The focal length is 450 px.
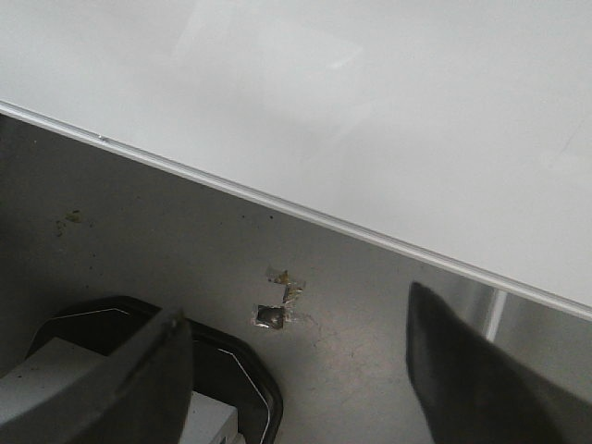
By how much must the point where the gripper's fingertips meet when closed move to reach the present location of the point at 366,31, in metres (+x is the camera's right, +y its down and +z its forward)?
(0.041, -0.139, 0.157)

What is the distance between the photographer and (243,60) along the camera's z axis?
1.036ft

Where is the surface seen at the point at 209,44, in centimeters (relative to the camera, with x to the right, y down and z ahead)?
(-5.8, -11.5, 31.5)

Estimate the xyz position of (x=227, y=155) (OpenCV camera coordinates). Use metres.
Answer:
(-0.058, -0.049, 0.398)

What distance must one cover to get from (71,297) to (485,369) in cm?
116.1

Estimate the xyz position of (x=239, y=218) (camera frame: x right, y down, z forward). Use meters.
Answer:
(-0.130, 0.018, 1.096)

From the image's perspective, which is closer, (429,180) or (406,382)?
(429,180)

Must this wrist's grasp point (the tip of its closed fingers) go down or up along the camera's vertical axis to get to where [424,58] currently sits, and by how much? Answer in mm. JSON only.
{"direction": "up", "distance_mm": 123}

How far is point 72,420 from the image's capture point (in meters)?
0.07

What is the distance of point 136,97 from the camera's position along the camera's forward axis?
37.7 cm

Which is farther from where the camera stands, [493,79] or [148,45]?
[148,45]

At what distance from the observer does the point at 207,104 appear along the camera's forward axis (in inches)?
14.11

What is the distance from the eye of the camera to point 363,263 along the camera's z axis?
1.07 metres

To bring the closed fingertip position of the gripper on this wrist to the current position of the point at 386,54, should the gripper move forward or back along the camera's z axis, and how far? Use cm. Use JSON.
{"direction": "forward", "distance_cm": 16.3}

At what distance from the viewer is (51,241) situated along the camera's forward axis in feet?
3.63

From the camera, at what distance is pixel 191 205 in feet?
3.62

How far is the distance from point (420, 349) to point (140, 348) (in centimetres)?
6.2

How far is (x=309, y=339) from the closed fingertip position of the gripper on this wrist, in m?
0.97

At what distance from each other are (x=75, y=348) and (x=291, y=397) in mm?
470

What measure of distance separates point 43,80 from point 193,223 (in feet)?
2.34

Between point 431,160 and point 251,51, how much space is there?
0.15 metres

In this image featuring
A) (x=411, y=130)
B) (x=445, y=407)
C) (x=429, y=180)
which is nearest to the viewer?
(x=445, y=407)

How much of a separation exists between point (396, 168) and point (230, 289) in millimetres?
790

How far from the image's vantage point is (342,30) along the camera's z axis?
0.28 m

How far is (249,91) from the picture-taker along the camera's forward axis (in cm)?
33.5

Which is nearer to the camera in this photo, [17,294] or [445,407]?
[445,407]

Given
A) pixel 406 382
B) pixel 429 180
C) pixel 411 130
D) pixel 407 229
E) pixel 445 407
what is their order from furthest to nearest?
pixel 406 382 → pixel 407 229 → pixel 429 180 → pixel 411 130 → pixel 445 407
